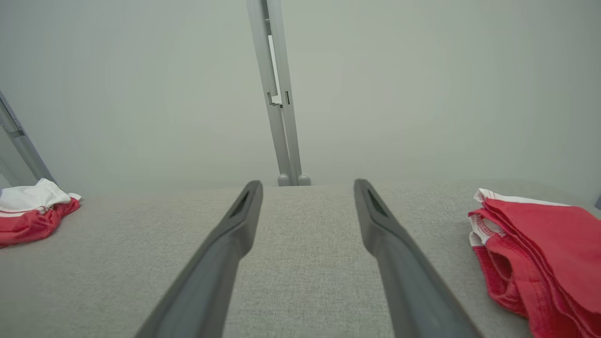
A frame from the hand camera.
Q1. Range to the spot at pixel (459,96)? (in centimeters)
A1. 58.7 cm

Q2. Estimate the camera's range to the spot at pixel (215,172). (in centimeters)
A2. 80.3 cm

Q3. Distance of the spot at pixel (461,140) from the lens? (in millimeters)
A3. 634 mm

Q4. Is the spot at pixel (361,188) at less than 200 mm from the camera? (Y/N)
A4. Y

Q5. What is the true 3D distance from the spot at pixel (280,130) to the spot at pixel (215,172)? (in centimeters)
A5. 28.5 cm

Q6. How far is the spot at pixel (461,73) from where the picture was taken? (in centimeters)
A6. 56.4 cm

